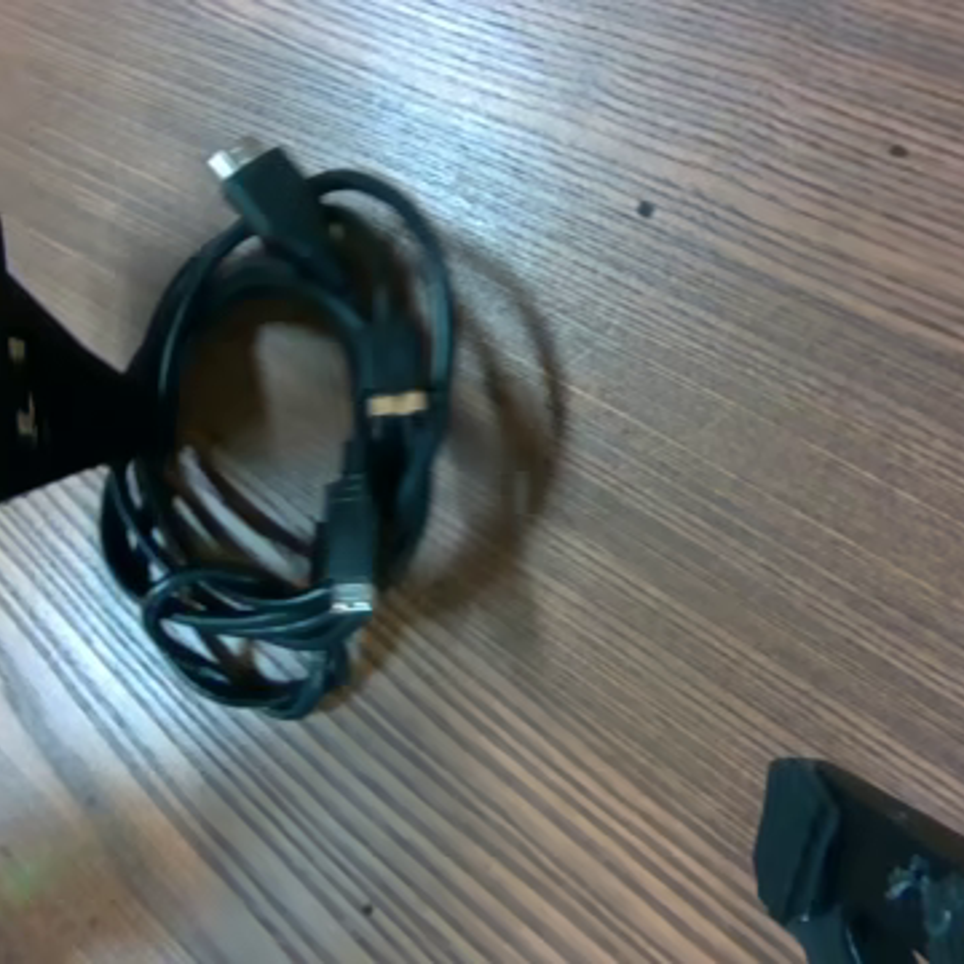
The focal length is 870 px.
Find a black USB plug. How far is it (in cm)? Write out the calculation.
Position in the image: (269, 191)
Edges: (260, 236), (312, 193)
Span in pixels = sqrt((312 - 260)**2 + (236 - 193)**2) = 67 px
Physical span ~ 1.9 cm
Depth = focal length * physical span / span in pixels = 870 * 1.9 / 67 = 24.7 cm
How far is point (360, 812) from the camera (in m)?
0.255
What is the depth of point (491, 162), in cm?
23.9
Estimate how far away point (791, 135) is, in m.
0.204
